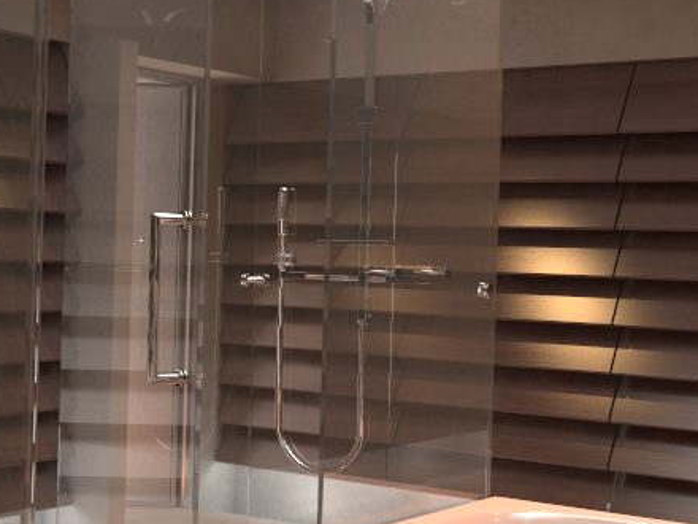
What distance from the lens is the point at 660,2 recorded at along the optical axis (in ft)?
18.4

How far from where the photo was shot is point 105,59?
370 cm

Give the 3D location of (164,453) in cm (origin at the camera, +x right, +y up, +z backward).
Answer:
(-44, -46, -334)

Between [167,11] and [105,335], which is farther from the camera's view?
[105,335]

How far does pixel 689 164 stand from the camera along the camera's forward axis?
5.50 metres

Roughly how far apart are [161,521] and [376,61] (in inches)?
50.3

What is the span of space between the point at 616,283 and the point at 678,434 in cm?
63

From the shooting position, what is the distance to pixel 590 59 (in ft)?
18.9

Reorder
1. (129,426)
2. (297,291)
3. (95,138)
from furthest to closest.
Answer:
1. (297,291)
2. (95,138)
3. (129,426)

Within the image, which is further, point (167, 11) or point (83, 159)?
point (83, 159)

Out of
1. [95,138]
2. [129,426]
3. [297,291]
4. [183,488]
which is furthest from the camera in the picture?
[297,291]

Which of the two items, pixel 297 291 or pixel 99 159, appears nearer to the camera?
pixel 99 159

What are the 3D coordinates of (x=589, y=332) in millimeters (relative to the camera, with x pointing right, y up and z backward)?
(962, -284, -5765)

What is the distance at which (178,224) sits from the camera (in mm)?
3294

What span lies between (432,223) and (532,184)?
2.12 metres

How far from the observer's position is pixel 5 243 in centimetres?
185

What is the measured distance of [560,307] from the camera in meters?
5.77

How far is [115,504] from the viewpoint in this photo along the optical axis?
358 centimetres

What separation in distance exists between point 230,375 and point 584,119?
6.49ft

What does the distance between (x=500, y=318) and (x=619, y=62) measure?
1.14 m

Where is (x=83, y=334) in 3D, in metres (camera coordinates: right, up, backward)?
(-0.72, -0.20, -3.79)

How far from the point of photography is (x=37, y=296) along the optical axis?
1.91 metres

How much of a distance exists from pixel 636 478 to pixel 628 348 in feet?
1.69
